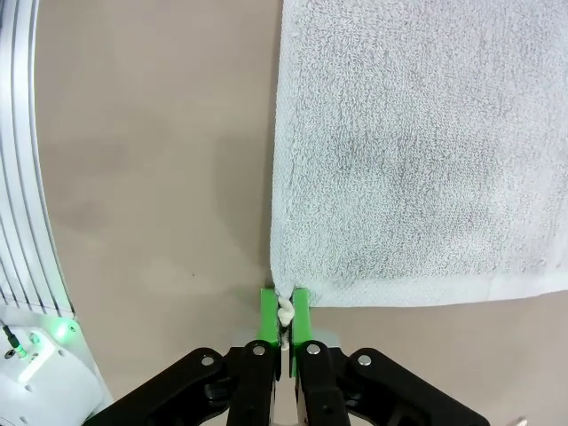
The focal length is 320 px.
In camera coordinates, the point at (285, 254) has a depth of 14.5 centimetres.
In camera coordinates, the towel at (398, 159) has a depth of 12.9 centimetres.
In camera coordinates, the point at (87, 28) has a depth of 10.7 centimetres.
In camera coordinates, the point at (272, 283) has a depth of 15.2 centimetres.
In camera coordinates, the point at (462, 114) has a depth of 12.1 centimetres.
